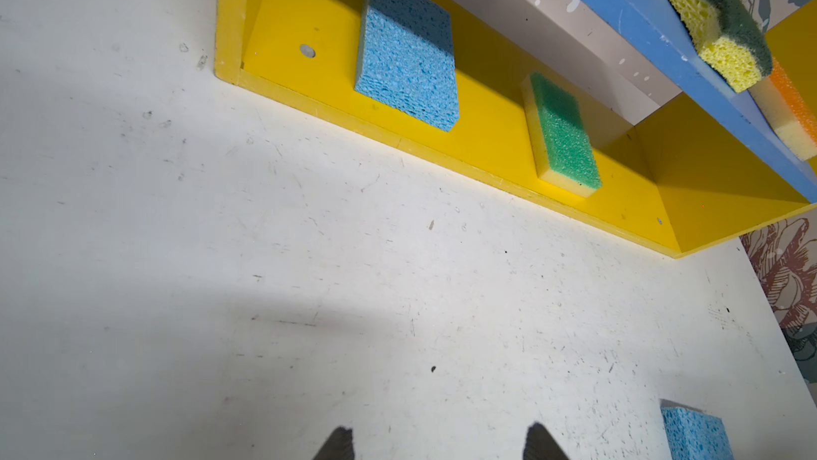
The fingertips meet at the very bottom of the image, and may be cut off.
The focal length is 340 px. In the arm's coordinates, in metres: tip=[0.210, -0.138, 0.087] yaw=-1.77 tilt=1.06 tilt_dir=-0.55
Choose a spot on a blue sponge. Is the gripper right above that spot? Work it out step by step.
Blue sponge: at (404, 63)
Where the gripper would land: (339, 442)
Gap right in the image ≈ 0.008 m
Gap up in the image ≈ 0.220 m
Image right, in the arm's axes = (cos(yaw), sin(yaw)) = (cos(-1.77), sin(-1.77)) = (-0.198, -0.980)
Image up, in the arm's axes = (-sin(yaw), cos(yaw)) = (0.980, -0.198)
Move = gap right * image right + gap up * image up = 0.008 * (-0.198, -0.980) + 0.220 * (0.980, -0.198) = (0.214, -0.051) m
Target = tip + move = (0.210, -0.138) + (0.214, -0.051) = (0.424, -0.189) m
Distance to move = sqrt(0.214^2 + (-0.051)^2) = 0.220 m
Lined up (within 0.02 m)? 0.220 >= 0.02, so no
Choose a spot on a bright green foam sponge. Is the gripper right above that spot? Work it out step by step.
Bright green foam sponge: at (565, 160)
Where the gripper would land: (339, 442)
Gap right in the image ≈ 0.165 m
Gap up in the image ≈ 0.207 m
Image right, in the arm's axes = (cos(yaw), sin(yaw)) = (cos(-1.77), sin(-1.77)) = (-0.198, -0.980)
Image up, in the arm's axes = (-sin(yaw), cos(yaw)) = (0.980, -0.198)
Move = gap right * image right + gap up * image up = 0.165 * (-0.198, -0.980) + 0.207 * (0.980, -0.198) = (0.170, -0.203) m
Target = tip + move = (0.210, -0.138) + (0.170, -0.203) = (0.380, -0.341) m
Distance to move = sqrt(0.170^2 + (-0.203)^2) = 0.265 m
Lined up (within 0.02 m)? 0.265 >= 0.02, so no
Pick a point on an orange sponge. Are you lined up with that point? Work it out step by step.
Orange sponge: at (792, 120)
Where the gripper would land: (339, 442)
Gap right in the image ≈ 0.281 m
Gap up in the image ≈ 0.205 m
Image right, in the arm's axes = (cos(yaw), sin(yaw)) = (cos(-1.77), sin(-1.77)) = (-0.198, -0.980)
Image up, in the arm's axes = (-sin(yaw), cos(yaw)) = (0.980, -0.198)
Move = gap right * image right + gap up * image up = 0.281 * (-0.198, -0.980) + 0.205 * (0.980, -0.198) = (0.145, -0.316) m
Target = tip + move = (0.210, -0.138) + (0.145, -0.316) = (0.355, -0.454) m
Distance to move = sqrt(0.145^2 + (-0.316)^2) = 0.348 m
Lined up (within 0.02 m)? 0.348 >= 0.02, so no
